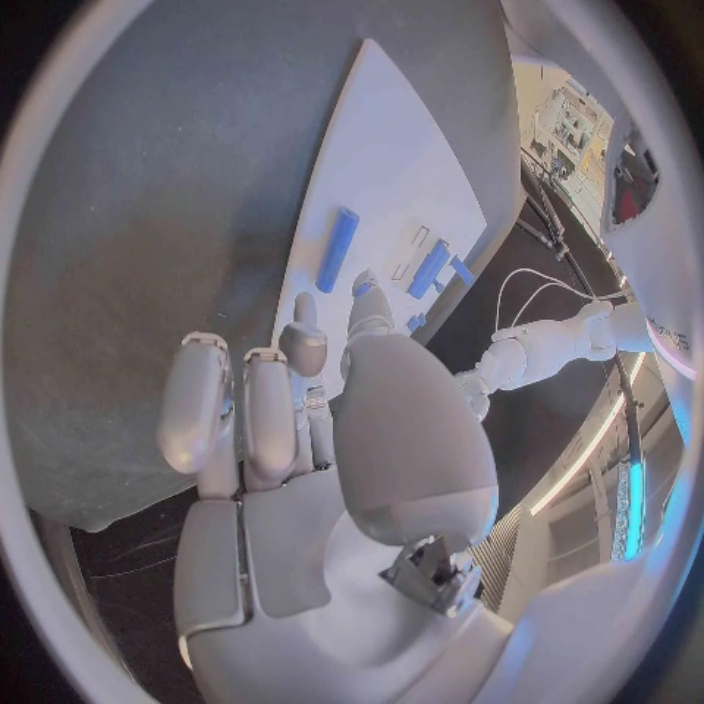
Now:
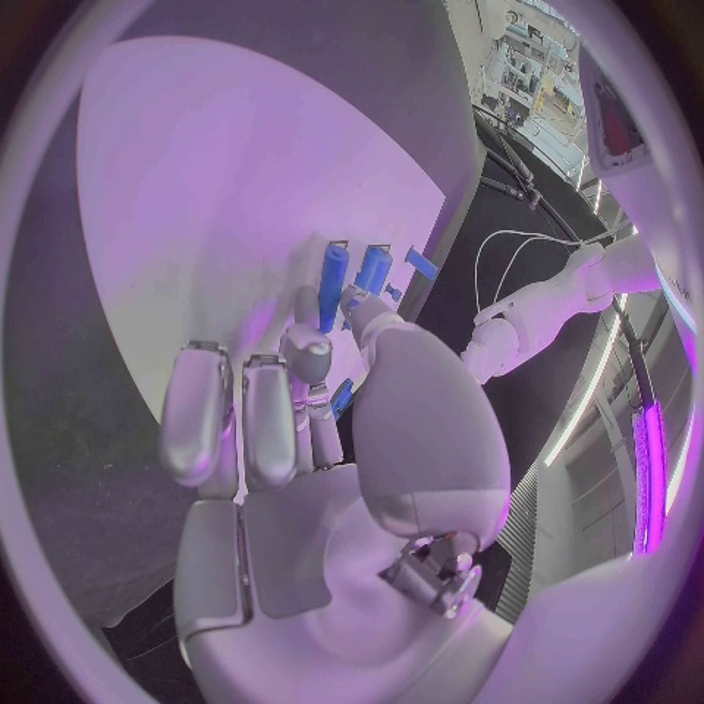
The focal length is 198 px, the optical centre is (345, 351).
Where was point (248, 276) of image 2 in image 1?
[381, 222]
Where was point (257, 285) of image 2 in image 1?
[382, 231]
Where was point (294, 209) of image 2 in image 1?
[413, 196]
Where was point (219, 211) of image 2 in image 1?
[387, 177]
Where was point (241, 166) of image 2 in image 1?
[404, 160]
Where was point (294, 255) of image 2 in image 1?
[402, 224]
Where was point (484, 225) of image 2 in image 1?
[513, 260]
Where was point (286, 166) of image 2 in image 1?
[418, 171]
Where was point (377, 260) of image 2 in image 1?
[443, 249]
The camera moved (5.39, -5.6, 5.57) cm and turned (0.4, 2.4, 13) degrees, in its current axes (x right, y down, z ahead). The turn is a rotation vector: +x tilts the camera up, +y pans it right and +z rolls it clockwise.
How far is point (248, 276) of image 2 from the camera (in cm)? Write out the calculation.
Match in image 1: (381, 222)
Lens distortion: too large to triangulate
Estimated depth ~ 9.3 cm
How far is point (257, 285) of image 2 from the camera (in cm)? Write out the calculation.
Match in image 1: (382, 231)
Lens distortion: too large to triangulate
Estimated depth ~ 10.0 cm
